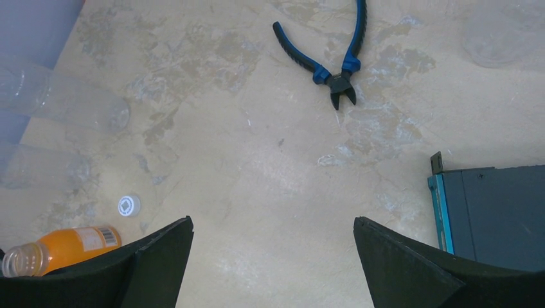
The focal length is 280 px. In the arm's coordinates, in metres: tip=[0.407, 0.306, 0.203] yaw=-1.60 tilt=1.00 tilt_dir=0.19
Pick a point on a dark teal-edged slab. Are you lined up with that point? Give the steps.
Dark teal-edged slab: at (494, 212)
Spot straight below the gripper: (326, 224)
Offset right in the image ≈ 0.150 m
Offset up in the image ≈ 0.009 m
Image right, in the arm's axes = (cos(yaw), sin(yaw)) = (cos(-1.60), sin(-1.60)) = (-0.029, -1.000)
Image up, in the arm's axes = (-sin(yaw), cos(yaw)) = (1.000, -0.029)
Move = offset right * image right + offset up * image up = 0.150 * (-0.029, -1.000) + 0.009 * (1.000, -0.029) = (0.005, -0.150) m
New position = tip + move = (0.407, 0.306) + (0.005, -0.150) = (0.412, 0.156) m
Distance to move = sqrt(0.005^2 + (-0.150)^2) = 0.150 m
Lined up (within 0.02 m)? 0.150 >= 0.02, so no
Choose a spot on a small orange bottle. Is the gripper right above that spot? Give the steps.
Small orange bottle: at (63, 247)
Spot straight below the gripper: (326, 224)
Offset right in the image ≈ -0.307 m
Offset up in the image ≈ -0.027 m
Image right, in the arm's axes = (cos(yaw), sin(yaw)) = (cos(-1.60), sin(-1.60)) = (-0.029, -1.000)
Image up, in the arm's axes = (-sin(yaw), cos(yaw)) = (1.000, -0.029)
Move = offset right * image right + offset up * image up = -0.307 * (-0.029, -1.000) + (-0.027) * (1.000, -0.029) = (-0.018, 0.308) m
New position = tip + move = (0.407, 0.306) + (-0.018, 0.308) = (0.389, 0.614) m
Distance to move = sqrt((-0.018)^2 + 0.308^2) = 0.309 m
Lined up (within 0.02 m)? 0.309 >= 0.02, so no
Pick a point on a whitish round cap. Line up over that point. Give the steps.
Whitish round cap: at (128, 206)
Spot straight below the gripper: (326, 224)
Offset right in the image ≈ -0.285 m
Offset up in the image ≈ 0.028 m
Image right, in the arm's axes = (cos(yaw), sin(yaw)) = (cos(-1.60), sin(-1.60)) = (-0.029, -1.000)
Image up, in the arm's axes = (-sin(yaw), cos(yaw)) = (1.000, -0.029)
Move = offset right * image right + offset up * image up = -0.285 * (-0.029, -1.000) + 0.028 * (1.000, -0.029) = (0.036, 0.284) m
New position = tip + move = (0.407, 0.306) + (0.036, 0.284) = (0.443, 0.590) m
Distance to move = sqrt(0.036^2 + 0.284^2) = 0.286 m
Lined up before the move (within 0.02 m)? 0.286 >= 0.02, so no
